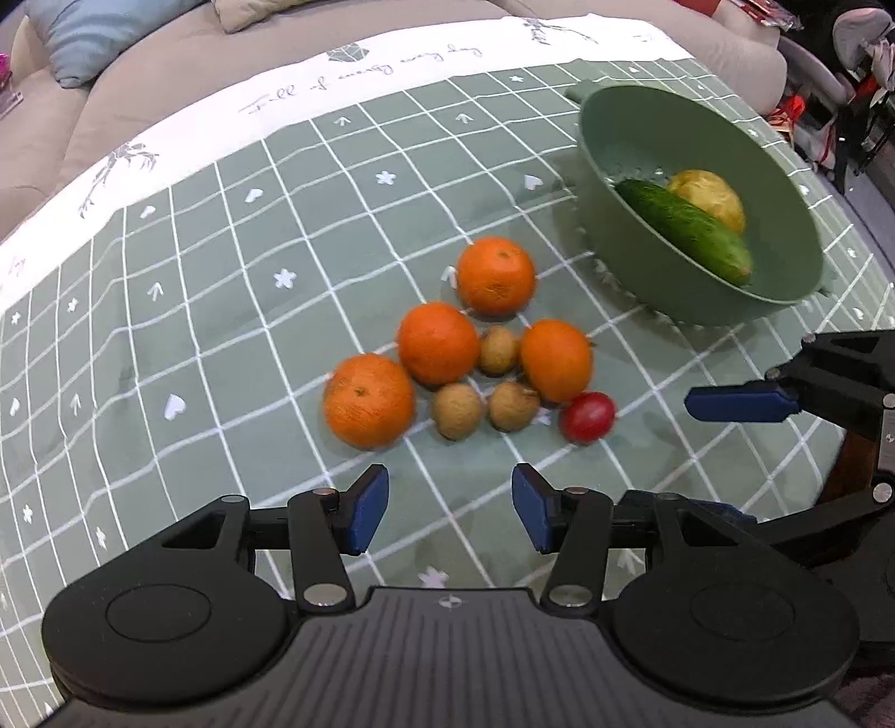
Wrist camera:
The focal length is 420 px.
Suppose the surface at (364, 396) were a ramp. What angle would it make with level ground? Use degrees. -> 8 deg
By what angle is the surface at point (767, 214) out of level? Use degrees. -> 77 deg
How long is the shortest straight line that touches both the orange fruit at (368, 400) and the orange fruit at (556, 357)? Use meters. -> 0.055 m
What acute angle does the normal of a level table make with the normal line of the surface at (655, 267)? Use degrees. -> 77 deg
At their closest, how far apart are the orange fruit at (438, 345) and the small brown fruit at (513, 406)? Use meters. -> 0.016 m
